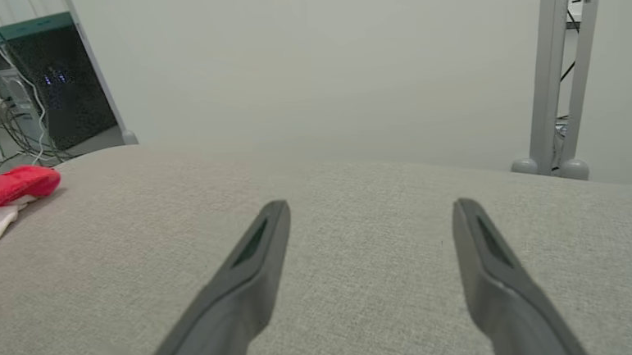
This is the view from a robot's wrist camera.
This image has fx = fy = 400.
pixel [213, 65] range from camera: 33.4 inches
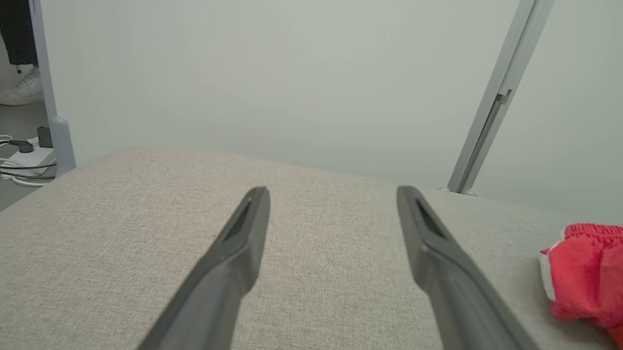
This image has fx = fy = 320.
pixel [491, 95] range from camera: 27.2 inches
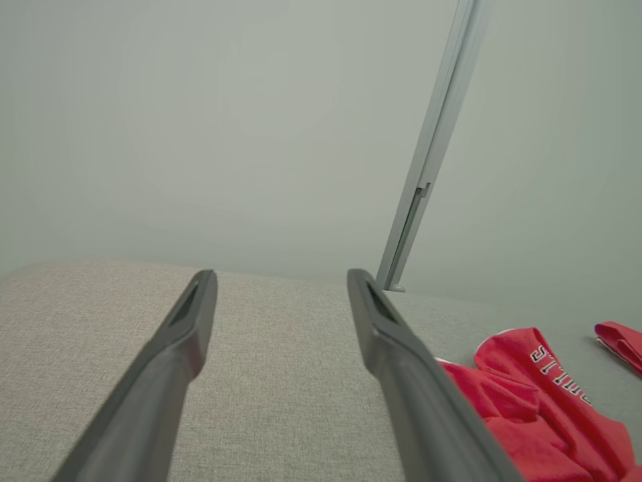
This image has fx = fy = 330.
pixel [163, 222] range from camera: 27.9 inches
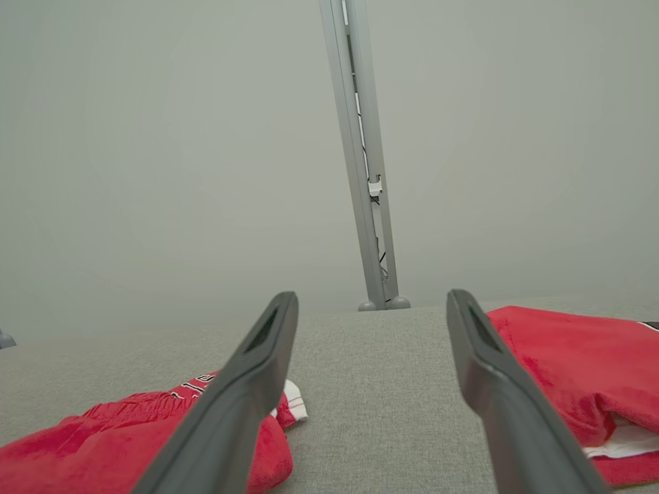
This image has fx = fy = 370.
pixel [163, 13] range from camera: 27.6 inches
